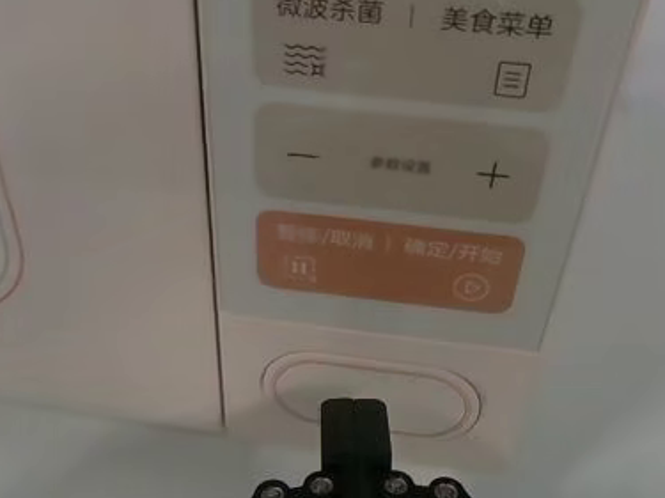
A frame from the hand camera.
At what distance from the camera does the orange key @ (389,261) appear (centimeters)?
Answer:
15.8 cm
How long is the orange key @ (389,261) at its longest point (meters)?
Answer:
0.059 m
